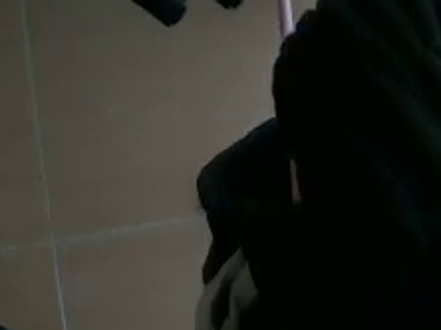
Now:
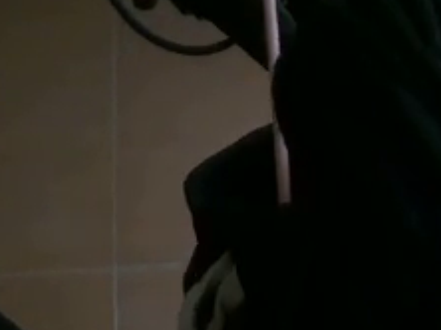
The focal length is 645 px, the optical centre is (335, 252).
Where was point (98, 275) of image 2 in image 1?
[36, 250]
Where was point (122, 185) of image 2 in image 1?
[49, 155]
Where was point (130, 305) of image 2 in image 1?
[73, 277]
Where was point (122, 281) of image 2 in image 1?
[61, 254]
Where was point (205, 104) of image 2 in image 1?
[127, 61]
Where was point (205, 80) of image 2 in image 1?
[124, 36]
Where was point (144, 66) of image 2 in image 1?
[57, 27]
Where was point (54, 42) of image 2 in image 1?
out of view
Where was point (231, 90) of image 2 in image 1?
[153, 44]
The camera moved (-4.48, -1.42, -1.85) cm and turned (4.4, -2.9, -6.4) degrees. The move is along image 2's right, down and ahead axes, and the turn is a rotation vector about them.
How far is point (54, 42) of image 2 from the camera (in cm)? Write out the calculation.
In image 1: out of view, so can't triangulate
Depth ≈ 150.0 cm
